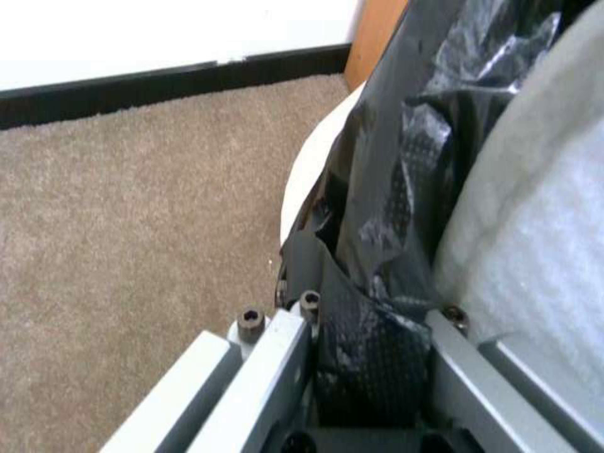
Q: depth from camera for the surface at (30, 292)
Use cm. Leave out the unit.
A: 40.0
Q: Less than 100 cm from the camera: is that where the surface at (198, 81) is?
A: yes
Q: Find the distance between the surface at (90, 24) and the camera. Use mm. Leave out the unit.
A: 432
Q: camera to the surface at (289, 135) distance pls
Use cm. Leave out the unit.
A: 59.4
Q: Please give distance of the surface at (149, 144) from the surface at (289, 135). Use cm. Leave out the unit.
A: 24.7
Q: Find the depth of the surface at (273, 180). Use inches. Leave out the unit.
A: 21.6
